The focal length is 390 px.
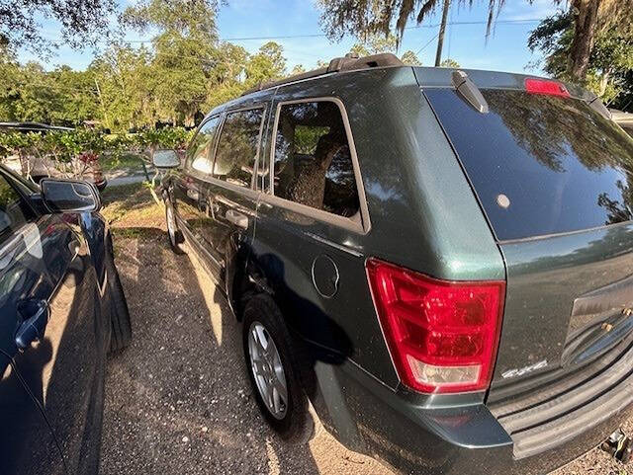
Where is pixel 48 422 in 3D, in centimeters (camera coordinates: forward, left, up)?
(117, 81, -56)

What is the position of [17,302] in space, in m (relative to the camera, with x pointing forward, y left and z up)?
(1.28, 0.98, -0.21)

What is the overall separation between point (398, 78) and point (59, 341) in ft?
5.19

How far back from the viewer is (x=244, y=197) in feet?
7.67

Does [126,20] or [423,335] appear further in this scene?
[126,20]

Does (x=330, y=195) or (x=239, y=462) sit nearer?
(x=330, y=195)

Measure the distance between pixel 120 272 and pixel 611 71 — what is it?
32.9 meters

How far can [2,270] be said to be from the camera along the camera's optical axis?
1340mm

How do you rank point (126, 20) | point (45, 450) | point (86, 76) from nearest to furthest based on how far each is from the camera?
point (45, 450) → point (126, 20) → point (86, 76)

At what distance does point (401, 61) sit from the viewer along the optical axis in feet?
5.33

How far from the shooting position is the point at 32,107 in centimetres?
4316

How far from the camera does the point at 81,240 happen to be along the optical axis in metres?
2.29

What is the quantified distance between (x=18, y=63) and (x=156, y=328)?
7845mm

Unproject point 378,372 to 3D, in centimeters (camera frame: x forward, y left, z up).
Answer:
(137, -22, -48)

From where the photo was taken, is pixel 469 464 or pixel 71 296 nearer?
pixel 469 464

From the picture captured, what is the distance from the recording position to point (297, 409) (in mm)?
1913

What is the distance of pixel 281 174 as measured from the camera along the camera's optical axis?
6.77ft

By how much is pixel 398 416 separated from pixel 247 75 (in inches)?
1199

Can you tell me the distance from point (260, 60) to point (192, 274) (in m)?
25.6

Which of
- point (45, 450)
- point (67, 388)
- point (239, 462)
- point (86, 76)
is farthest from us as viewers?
point (86, 76)

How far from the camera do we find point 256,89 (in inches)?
110

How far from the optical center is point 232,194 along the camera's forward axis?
8.32 ft

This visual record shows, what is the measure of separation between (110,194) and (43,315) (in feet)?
29.8
